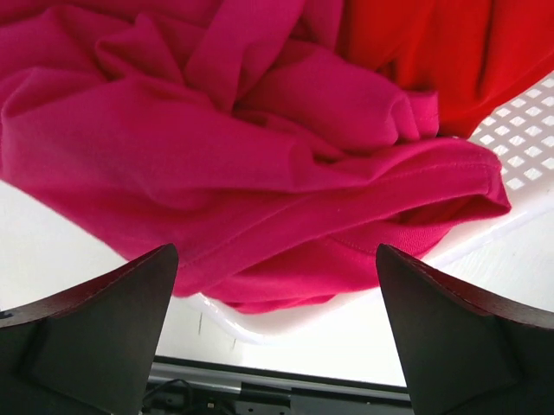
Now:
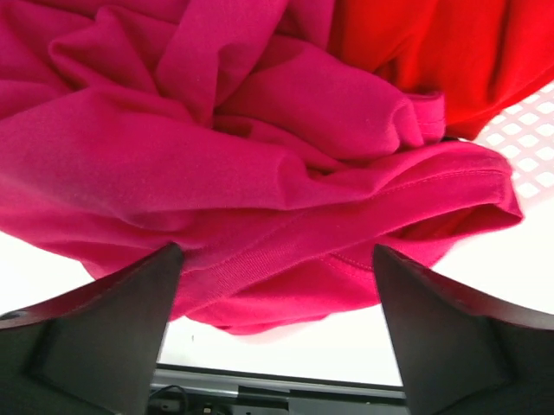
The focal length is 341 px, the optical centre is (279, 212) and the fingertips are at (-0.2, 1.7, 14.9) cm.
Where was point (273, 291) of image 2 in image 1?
[282, 270]
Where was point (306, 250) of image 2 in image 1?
[311, 229]
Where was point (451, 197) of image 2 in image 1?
[444, 187]
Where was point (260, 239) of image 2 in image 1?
[267, 219]
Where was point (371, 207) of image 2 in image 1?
[370, 193]
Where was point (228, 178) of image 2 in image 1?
[244, 160]
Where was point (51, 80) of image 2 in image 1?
[94, 72]
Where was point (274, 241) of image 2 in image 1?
[280, 221]
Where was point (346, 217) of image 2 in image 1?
[348, 201]
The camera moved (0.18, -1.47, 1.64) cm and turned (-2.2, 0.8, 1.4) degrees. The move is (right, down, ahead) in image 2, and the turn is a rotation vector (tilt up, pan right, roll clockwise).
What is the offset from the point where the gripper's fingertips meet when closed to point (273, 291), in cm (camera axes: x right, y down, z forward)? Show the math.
Match in image 1: (282, 270)
Lens distortion: small
With the camera's turn undone = (282, 270) rotated by (2.2, -0.8, -1.4) degrees = (278, 257)
Shift in y = 257 - 291 = -34 px
Pixels from centre = 257 - 212 = 45 px
Depth = (focal length × move down - pixels from centre × move ahead) / shift = (341 × (-1.47) - 45 × 1.64) / (-34) = (-501.27 - 73.8) / (-34) = -575.07 / (-34) = 16.9 cm
Right of the camera = (x - centre x) × depth / focal length = (273 - 279) × 16.9 / 341 = -0.3 cm
Down from the camera = (y - centre y) × depth / focal length = (291 - 212) × 16.9 / 341 = 3.9 cm
Offset = (right, down, depth) - fingertips = (-0.3, 3.9, 16.9) - (-0.2, 1.7, 14.9) = (-0.1, 2.2, 2.0) cm
Between the fingers? no
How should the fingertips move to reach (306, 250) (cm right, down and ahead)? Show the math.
Match in image 1: (311, 229)
Lens distortion: small
With the camera's turn undone = (311, 229) rotated by (2.2, -0.8, -1.4) degrees = (306, 215)
Shift in y = 215 - 250 = -35 px
Pixels from centre = 215 - 212 = 3 px
Depth = (focal length × move down - pixels from centre × move ahead) / shift = (341 × (-1.47) - 3 × 1.64) / (-35) = (-501.27 - 4.92) / (-35) = -506.19 / (-35) = 14.5 cm
Right of the camera = (x - centre x) × depth / focal length = (306 - 279) × 14.5 / 341 = 1.1 cm
Down from the camera = (y - centre y) × depth / focal length = (250 - 212) × 14.5 / 341 = 1.6 cm
Offset = (right, down, depth) - fingertips = (1.1, 1.6, 14.5) - (-0.2, 1.7, 14.9) = (1.3, -0.1, -0.4) cm
Between the fingers? yes
